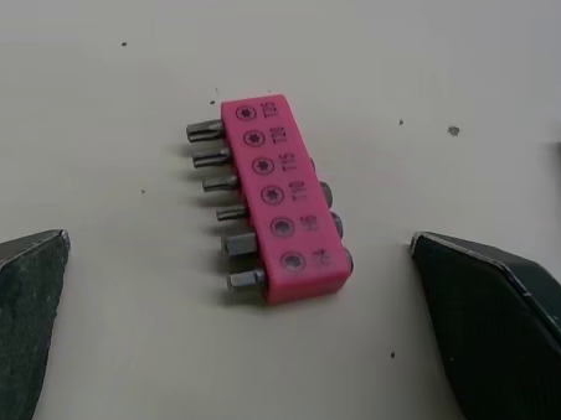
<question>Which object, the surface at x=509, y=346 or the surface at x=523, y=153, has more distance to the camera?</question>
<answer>surface at x=523, y=153</answer>
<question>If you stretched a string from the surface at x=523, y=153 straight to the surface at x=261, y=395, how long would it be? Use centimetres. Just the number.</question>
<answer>8.7</answer>
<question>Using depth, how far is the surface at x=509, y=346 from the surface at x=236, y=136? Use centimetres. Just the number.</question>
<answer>6.8</answer>
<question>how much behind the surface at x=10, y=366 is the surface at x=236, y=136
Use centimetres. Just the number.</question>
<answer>4.2</answer>
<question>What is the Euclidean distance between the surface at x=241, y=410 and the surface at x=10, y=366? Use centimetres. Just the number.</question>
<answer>4.1</answer>
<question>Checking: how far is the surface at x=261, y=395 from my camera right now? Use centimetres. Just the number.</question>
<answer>8.8</answer>
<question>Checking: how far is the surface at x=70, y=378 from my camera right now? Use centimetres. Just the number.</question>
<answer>8.5</answer>
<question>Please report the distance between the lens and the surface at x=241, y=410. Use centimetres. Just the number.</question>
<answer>8.7</answer>
